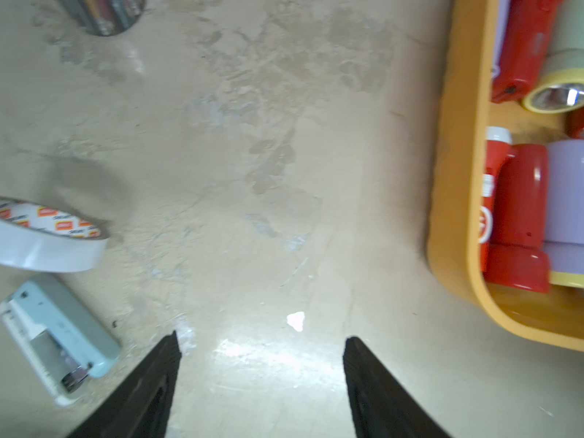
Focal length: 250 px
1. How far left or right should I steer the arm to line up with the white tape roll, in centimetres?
left: 16.5
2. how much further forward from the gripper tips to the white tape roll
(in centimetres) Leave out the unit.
7.4
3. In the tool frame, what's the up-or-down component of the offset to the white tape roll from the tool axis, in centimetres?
up: 0.6
